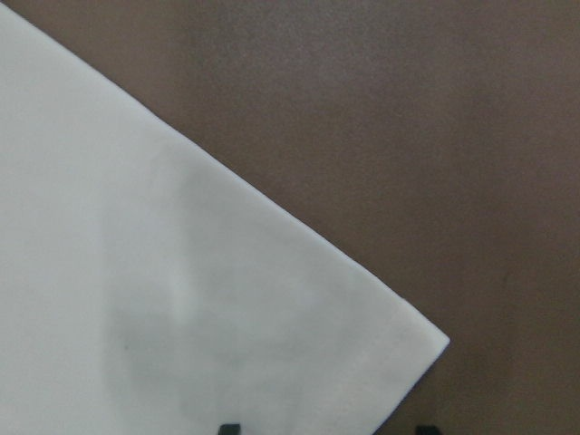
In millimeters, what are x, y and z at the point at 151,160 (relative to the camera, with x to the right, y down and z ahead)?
(-50, -20, 151)

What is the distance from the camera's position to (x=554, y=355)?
14.3 centimetres

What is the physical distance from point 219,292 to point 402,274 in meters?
0.06

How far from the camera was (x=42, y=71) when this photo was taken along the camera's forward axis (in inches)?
6.04

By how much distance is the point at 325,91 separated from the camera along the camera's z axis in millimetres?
149

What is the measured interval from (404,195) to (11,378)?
0.15 m

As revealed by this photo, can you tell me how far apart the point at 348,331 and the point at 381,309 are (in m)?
0.01

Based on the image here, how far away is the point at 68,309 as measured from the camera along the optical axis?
150mm

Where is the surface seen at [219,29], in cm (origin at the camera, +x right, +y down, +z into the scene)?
(-2.6, -6.8, 15.2)

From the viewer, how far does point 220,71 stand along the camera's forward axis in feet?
0.50

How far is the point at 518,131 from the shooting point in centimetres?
14.6

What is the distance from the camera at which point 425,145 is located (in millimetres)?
148

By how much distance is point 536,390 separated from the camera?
14.3 cm

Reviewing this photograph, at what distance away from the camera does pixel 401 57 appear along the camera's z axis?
0.15 metres

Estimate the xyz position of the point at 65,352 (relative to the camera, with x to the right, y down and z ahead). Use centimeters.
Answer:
(-8.0, 4.9, 14.9)

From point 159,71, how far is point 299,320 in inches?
4.04

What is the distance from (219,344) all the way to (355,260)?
2.21 inches

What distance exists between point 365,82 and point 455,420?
0.400 ft
